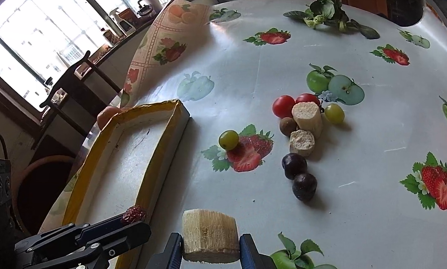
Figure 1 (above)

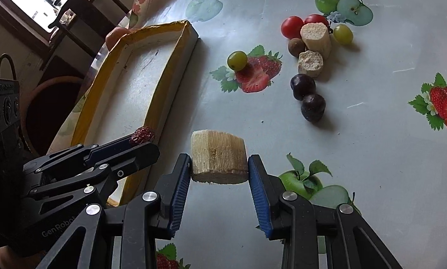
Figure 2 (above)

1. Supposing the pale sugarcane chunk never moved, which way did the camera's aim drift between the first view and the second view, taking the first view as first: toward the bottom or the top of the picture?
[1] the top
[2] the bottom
[2] the bottom
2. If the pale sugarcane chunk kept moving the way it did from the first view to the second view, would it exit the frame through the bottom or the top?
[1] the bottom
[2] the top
[2] the top
